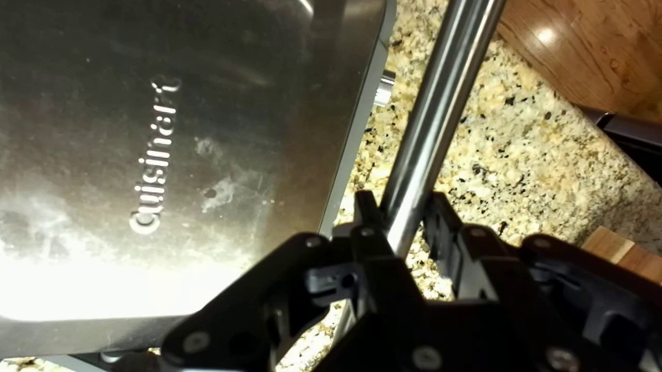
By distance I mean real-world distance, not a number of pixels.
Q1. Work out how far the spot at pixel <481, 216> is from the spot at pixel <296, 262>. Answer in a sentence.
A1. Between the spot at pixel <481, 216> and the spot at pixel <296, 262>, the distance is 397mm.

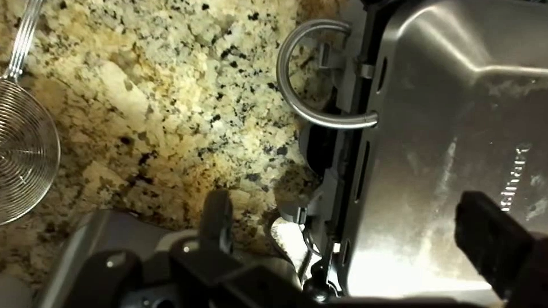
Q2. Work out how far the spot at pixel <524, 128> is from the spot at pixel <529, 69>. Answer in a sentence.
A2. Between the spot at pixel <524, 128> and the spot at pixel <529, 69>, the distance is 44mm.

